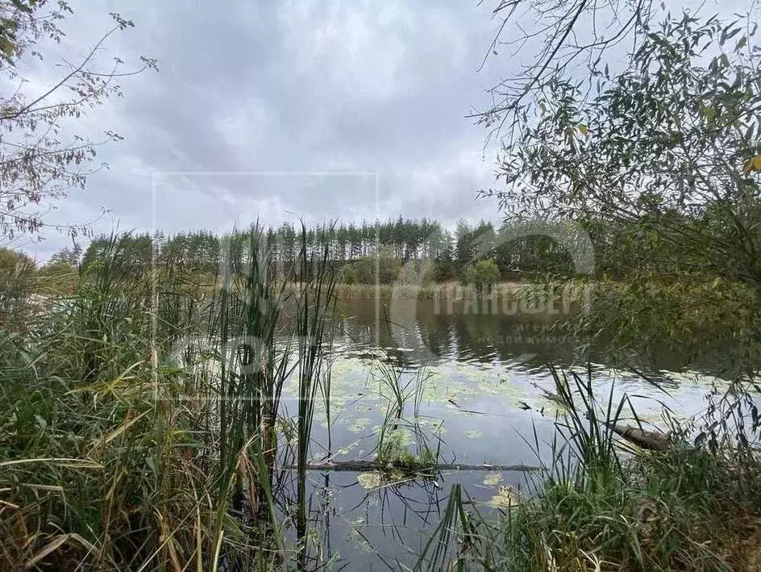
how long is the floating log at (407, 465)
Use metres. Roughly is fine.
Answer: The length of the floating log at (407, 465) is about 2.4 m.
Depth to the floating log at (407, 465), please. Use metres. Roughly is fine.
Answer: In this image, the depth of the floating log at (407, 465) is roughly 4.6 m.
